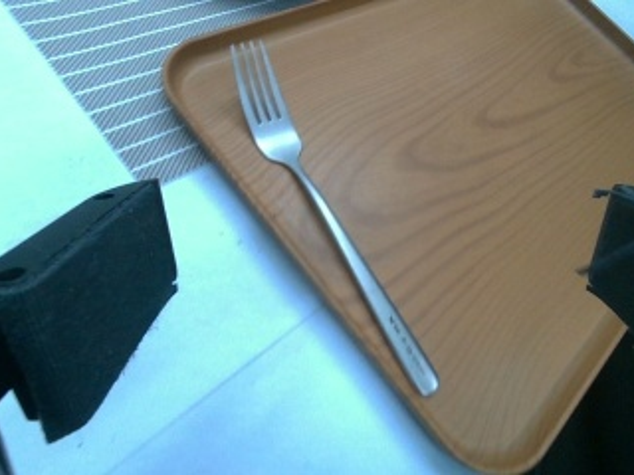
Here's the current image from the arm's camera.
What's the distance to the tray at pixel (528, 129) from the camera position?

0.284 m

From this vantage point, how far off is the spot at pixel (80, 22)?

0.238 m

Quick one: depth of the fork at pixel (329, 212)?

0.213 m

Say the depth of the spot at pixel (535, 430).

0.189 m

How far back from the lens is the spot at pixel (337, 143)?

0.238 m

What's the distance from my viewpoint to the spot at pixel (440, 36)?

0.303 m

Please compute the straight-line distance between the tray at pixel (528, 129) and the fork at pixel (329, 212).

0.167 m

which one is more distant the spot at pixel (569, 297) or the spot at pixel (468, 97)

the spot at pixel (468, 97)

